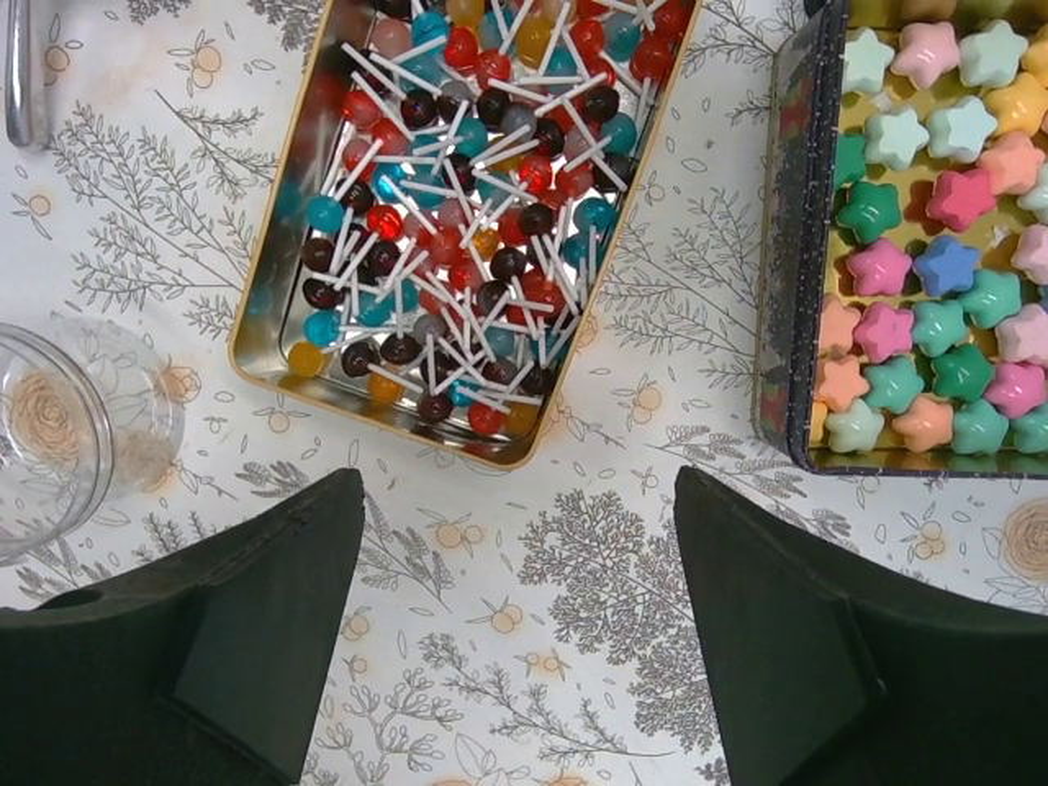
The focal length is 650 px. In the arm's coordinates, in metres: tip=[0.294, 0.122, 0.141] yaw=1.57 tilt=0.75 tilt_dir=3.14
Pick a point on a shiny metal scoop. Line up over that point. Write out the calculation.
Shiny metal scoop: at (30, 77)
Where the gripper would land: (521, 414)
Gap right in the picture ≈ -0.195 m
Gap up in the picture ≈ 0.134 m
Picture right, in the arm's axes = (cos(yaw), sin(yaw)) = (cos(1.57), sin(1.57)) = (0.001, 1.000)
Picture up, in the arm's axes = (-sin(yaw), cos(yaw)) = (-1.000, 0.001)
Move = gap right · picture right + gap up · picture up = -0.195 · (0.001, 1.000) + 0.134 · (-1.000, 0.001) = (-0.134, -0.195) m
New position = tip + move = (0.294, 0.122) + (-0.134, -0.195) = (0.160, -0.073) m
Distance to move = √((-0.134)² + (-0.195)²) = 0.237 m
Lined up already (within 0.02 m)? 0.237 ≥ 0.02, so no
